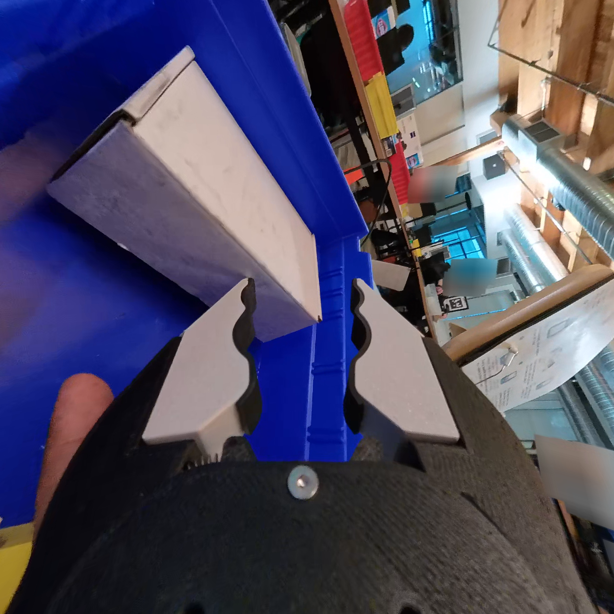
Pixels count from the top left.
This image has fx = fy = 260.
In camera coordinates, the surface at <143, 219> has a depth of 4.8 in.
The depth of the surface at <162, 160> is 4.2 in.
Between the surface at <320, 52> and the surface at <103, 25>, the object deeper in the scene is the surface at <320, 52>.
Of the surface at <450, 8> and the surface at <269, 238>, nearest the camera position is the surface at <269, 238>.
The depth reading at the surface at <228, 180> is 5.8 in.
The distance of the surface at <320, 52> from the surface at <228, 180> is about 64.9 in.
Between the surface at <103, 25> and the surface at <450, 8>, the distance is 307.9 in.
